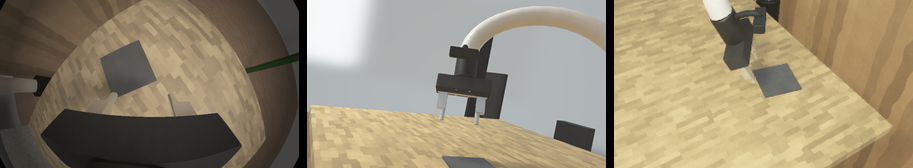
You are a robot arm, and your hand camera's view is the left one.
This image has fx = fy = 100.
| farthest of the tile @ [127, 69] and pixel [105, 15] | pixel [105, 15] |
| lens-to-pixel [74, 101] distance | 9in |
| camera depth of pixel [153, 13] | 10in |
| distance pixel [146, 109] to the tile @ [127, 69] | 4in |
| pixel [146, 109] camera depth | 9in |
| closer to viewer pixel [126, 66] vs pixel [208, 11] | pixel [126, 66] |
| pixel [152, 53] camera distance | 9in |
